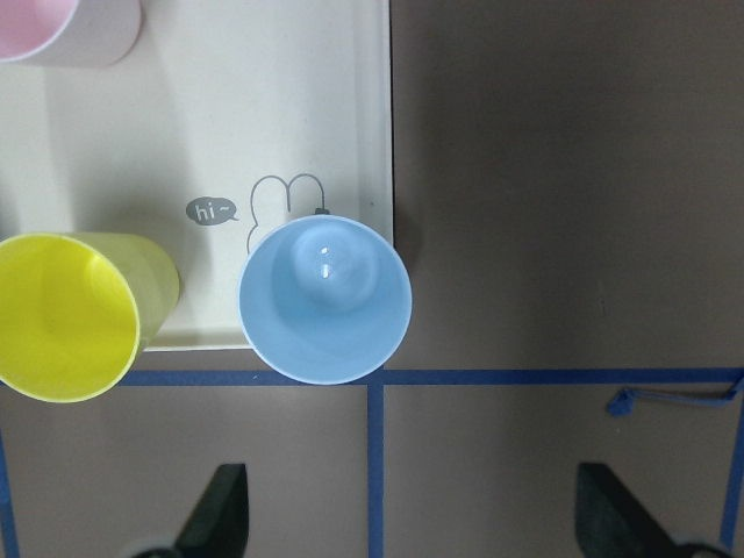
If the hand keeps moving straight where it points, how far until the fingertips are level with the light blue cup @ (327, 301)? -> around 134 millimeters
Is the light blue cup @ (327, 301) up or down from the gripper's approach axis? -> up
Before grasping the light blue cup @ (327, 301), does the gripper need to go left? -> yes
